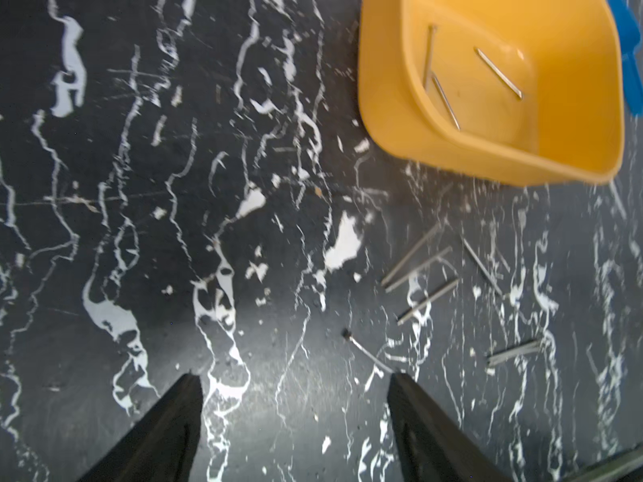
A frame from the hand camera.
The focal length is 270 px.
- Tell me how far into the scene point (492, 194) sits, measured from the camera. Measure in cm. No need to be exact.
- 28 centimetres
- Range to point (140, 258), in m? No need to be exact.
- 0.14 metres
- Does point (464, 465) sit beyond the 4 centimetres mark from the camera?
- yep
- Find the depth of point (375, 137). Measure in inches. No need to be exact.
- 8 inches
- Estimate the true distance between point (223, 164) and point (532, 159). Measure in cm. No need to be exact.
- 21 centimetres
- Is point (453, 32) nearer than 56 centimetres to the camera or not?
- yep
